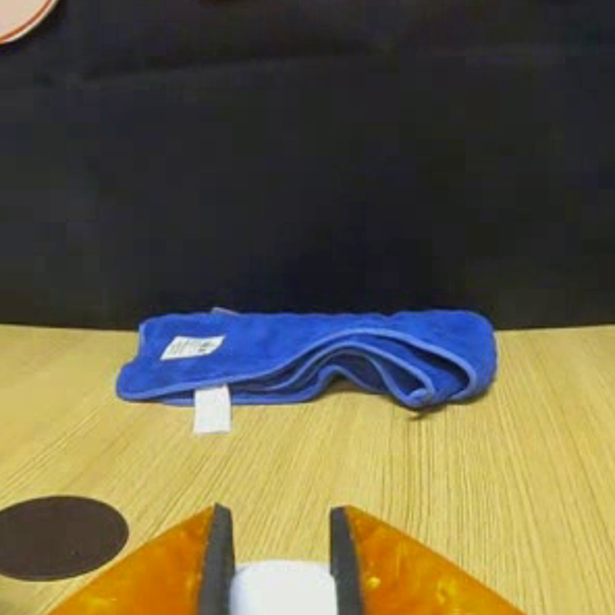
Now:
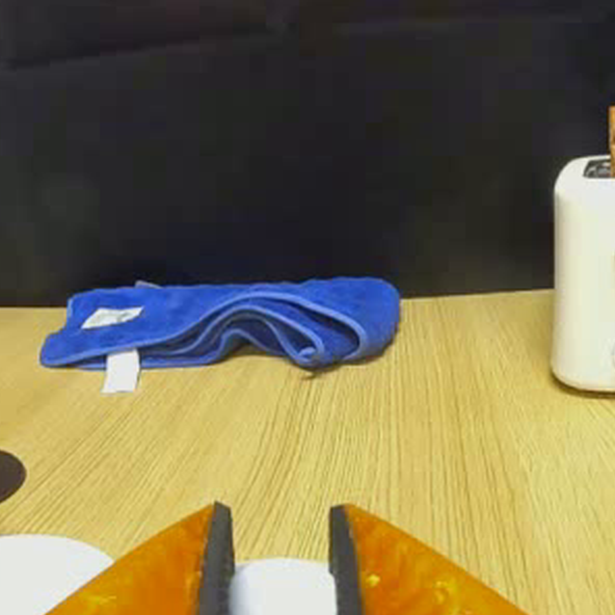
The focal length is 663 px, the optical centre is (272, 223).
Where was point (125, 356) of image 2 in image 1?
[215, 392]
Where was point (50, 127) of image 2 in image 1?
[128, 141]
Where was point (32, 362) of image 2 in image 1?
[108, 395]
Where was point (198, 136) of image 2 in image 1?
[292, 156]
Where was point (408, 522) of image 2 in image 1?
[558, 577]
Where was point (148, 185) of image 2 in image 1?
[234, 207]
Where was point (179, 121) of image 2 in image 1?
[272, 140]
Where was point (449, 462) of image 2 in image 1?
[585, 511]
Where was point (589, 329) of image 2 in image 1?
out of view
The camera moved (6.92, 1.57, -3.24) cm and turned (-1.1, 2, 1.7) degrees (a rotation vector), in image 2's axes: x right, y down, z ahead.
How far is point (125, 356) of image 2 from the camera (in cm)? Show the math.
In image 1: (215, 392)
Lens distortion: too large to triangulate
Depth by eye ≈ 58.3 cm
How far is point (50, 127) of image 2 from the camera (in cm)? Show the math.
In image 1: (128, 141)
Lens distortion: too large to triangulate
Depth by eye ≈ 70.3 cm
